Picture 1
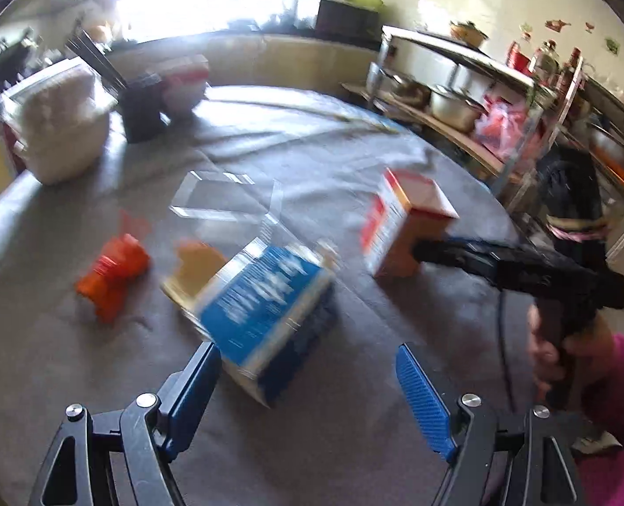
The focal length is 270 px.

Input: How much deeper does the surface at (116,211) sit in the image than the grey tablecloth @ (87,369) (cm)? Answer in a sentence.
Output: Relative to the camera, the surface at (116,211) is deeper than the grey tablecloth @ (87,369) by 11cm.
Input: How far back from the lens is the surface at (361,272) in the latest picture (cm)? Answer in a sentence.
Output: Relative to the camera, the surface at (361,272) in the latest picture sits at a depth of 23cm.
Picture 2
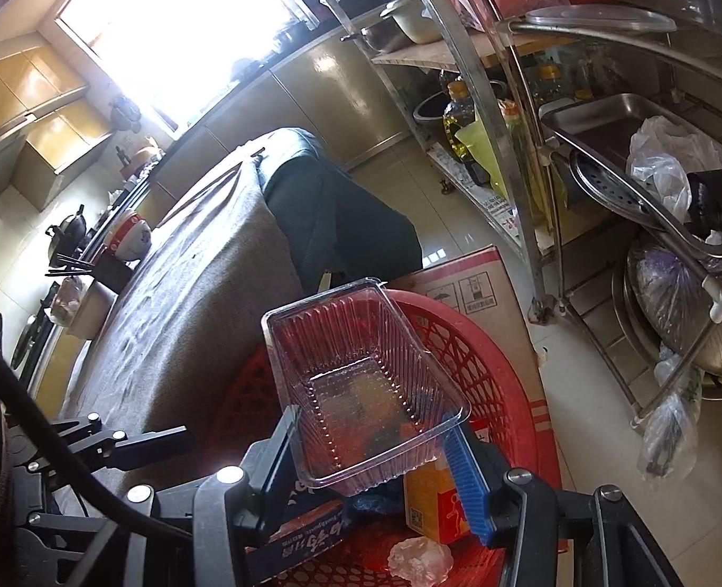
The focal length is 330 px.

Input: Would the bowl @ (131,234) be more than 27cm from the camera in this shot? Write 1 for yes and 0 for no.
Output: 1
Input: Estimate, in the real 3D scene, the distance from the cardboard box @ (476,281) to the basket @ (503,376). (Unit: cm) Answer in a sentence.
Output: The Euclidean distance from the cardboard box @ (476,281) to the basket @ (503,376) measures 22cm.
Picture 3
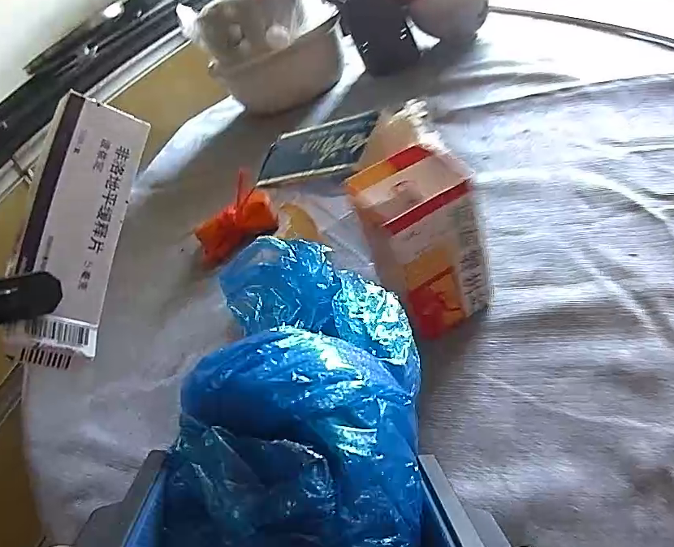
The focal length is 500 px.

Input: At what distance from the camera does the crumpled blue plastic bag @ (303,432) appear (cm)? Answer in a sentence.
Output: The distance from the camera to the crumpled blue plastic bag @ (303,432) is 9cm.
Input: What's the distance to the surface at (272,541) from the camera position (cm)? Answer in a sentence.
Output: From the viewpoint of this photo, the surface at (272,541) is 8cm away.
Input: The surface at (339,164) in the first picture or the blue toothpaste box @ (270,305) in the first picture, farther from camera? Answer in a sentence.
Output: Of the surface at (339,164) in the first picture and the blue toothpaste box @ (270,305) in the first picture, the more remote from the camera is the surface at (339,164) in the first picture.
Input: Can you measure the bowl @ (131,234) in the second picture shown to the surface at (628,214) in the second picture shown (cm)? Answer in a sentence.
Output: distance from the bowl @ (131,234) in the second picture shown to the surface at (628,214) in the second picture shown is roughly 90cm
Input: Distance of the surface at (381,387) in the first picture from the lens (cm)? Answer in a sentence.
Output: The scene depth at the surface at (381,387) in the first picture is 17cm.
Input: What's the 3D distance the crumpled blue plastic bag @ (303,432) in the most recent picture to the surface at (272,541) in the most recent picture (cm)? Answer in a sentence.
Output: The straight-line distance between the crumpled blue plastic bag @ (303,432) in the most recent picture and the surface at (272,541) in the most recent picture is 2cm.
